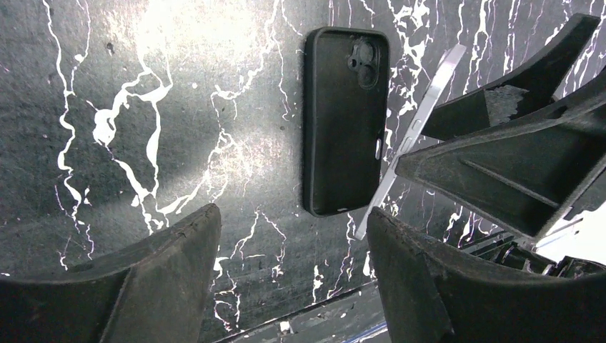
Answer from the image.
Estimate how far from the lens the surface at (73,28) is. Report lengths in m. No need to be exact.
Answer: The distance from the camera to the surface at (73,28) is 0.16 m.
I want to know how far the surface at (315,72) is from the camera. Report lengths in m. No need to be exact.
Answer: The surface at (315,72) sits 0.23 m from the camera.
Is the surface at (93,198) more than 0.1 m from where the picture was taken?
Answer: yes
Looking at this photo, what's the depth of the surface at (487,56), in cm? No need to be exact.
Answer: The estimated depth of the surface at (487,56) from the camera is 34 cm.
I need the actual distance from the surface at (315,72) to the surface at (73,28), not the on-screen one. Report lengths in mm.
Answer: The estimated distance from the surface at (73,28) to the surface at (315,72) is 147 mm.
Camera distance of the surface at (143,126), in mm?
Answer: In this image, the depth of the surface at (143,126) is roughly 188 mm.
